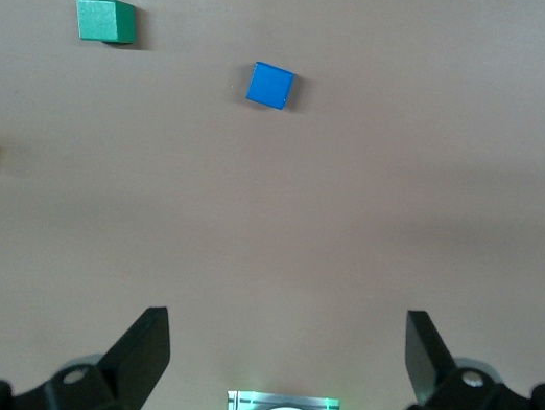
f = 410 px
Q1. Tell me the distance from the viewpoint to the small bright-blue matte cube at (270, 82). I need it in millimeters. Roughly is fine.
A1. The distance from the camera to the small bright-blue matte cube at (270, 82) is 517 mm.

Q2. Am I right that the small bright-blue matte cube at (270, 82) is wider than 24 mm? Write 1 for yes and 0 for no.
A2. 1

